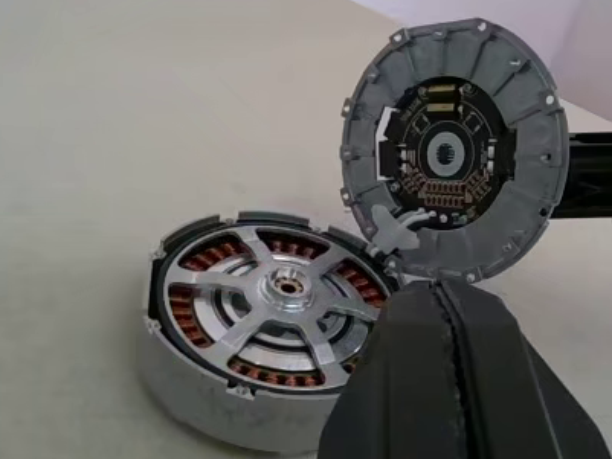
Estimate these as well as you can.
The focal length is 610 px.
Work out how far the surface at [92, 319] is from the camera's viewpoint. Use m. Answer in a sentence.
The estimated depth of the surface at [92, 319] from the camera is 0.209 meters.
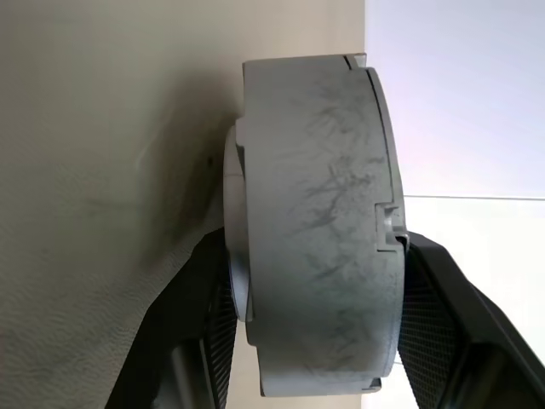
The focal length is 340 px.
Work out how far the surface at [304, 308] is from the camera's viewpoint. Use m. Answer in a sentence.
The estimated depth of the surface at [304, 308] from the camera is 0.067 meters.
